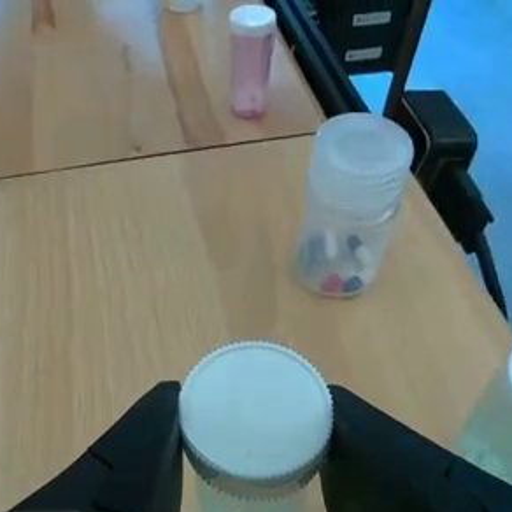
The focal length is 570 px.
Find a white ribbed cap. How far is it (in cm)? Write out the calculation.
Pixel: (363, 146)
Edge pixels: (345, 213), (372, 114)
Span in the image = sqrt((372 - 345)**2 + (213 - 114)**2) = 103 px
Actual span ~ 3.5 cm
Distance from the camera = focal length * actual span / span in the image = 570 * 3.5 / 103 = 19.4 cm
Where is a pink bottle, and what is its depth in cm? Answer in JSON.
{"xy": [246, 44], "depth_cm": 33.2}
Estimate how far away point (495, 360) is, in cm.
20.6
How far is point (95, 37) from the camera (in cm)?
43.6
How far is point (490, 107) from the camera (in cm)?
168.6
